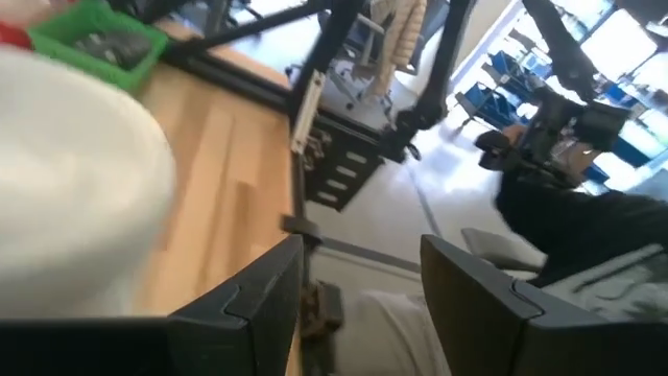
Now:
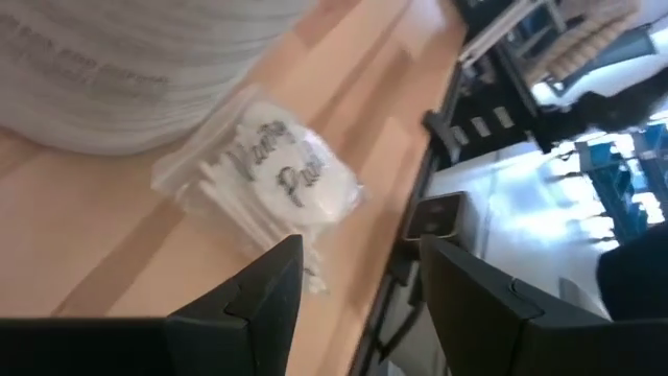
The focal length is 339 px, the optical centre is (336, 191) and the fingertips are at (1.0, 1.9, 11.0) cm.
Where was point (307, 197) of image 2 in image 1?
out of view
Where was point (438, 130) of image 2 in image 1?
[299, 228]
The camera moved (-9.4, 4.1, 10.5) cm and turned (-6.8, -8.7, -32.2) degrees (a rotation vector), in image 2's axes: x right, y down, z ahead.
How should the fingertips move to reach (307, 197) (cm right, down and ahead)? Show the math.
Same point in image 1: out of view, so can't triangulate
Depth ≈ 16.8 cm
Right of the camera = (x − centre x) × depth ÷ focal length = (307 − 336) × 16.8 ÷ 339 = -1.4 cm
Down from the camera = (y − centre y) × depth ÷ focal length = (197 − 191) × 16.8 ÷ 339 = 0.3 cm
From the fingertips = (right, down, depth) − fingertips = (-1.4, 0.3, 16.8) − (1.0, 1.9, 11.0) = (-2.4, -1.6, 5.8) cm
If I closed now, would that point be between the fingertips? no
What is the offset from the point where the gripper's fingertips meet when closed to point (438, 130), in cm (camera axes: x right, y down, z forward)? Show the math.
Same point in image 1: (299, 228)
Lens distortion: small
With the camera's turn undone = (299, 228) rotated by (6.8, 8.7, 32.2) degrees = (345, 178)
Disparity in x = 345 − 438 = -93 px
Pixels from centre = 345 − 336 = 9 px
Depth = (focal length × move right − pixels from centre × move ahead) ÷ disparity = (339 × (-9.4) − 9 × 10.5) ÷ (-93) = (-3186.6 − 94.5) ÷ (-93) = -3281.1 ÷ (-93) = 35.3 cm
Right of the camera = (x − centre x) × depth ÷ focal length = (438 − 336) × 35.3 ÷ 339 = 10.6 cm
Down from the camera = (y − centre y) × depth ÷ focal length = (130 − 191) × 35.3 ÷ 339 = -6.4 cm
From the fingertips = (right, down, depth) − fingertips = (10.6, -6.4, 35.3) − (1.0, 1.9, 11.0) = (9.6, -8.3, 24.3) cm
If I closed now, would that point be between the fingertips? no
